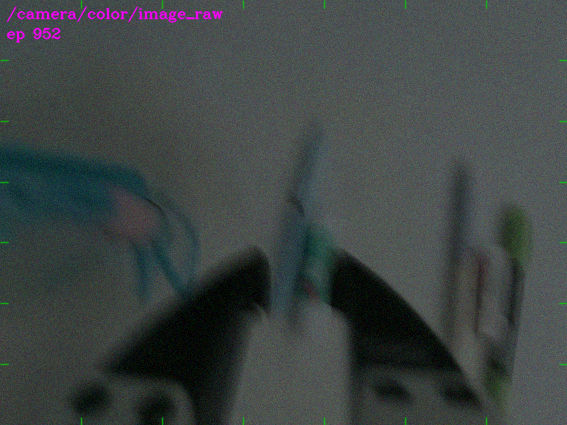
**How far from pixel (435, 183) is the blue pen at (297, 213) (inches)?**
4.2 inches.

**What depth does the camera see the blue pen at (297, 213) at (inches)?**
11.2 inches.

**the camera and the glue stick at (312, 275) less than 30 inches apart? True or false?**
True.

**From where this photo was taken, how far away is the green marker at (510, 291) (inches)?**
10.6 inches.

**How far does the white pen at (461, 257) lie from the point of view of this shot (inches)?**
10.9 inches.

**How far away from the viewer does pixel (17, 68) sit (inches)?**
12.4 inches.

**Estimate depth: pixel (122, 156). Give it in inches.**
11.8 inches.

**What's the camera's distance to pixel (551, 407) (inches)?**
10.4 inches.

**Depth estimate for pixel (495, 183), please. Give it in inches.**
11.7 inches.

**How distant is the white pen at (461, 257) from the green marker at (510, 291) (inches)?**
1.4 inches.

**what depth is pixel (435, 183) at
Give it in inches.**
11.7 inches.

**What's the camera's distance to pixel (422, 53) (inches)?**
12.5 inches.

